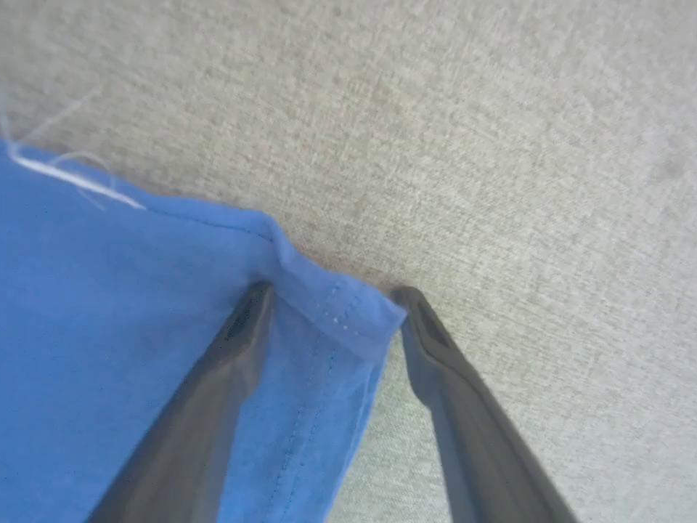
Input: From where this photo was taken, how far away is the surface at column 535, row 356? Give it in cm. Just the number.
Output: 12.0
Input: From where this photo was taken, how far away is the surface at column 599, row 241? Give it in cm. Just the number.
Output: 11.7
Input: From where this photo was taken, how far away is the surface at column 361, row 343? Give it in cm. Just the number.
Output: 8.9
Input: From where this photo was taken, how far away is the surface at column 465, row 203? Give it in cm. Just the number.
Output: 10.0
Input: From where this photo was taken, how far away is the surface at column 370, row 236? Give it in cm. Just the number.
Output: 9.4
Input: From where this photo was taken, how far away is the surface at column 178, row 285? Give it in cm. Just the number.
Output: 8.3
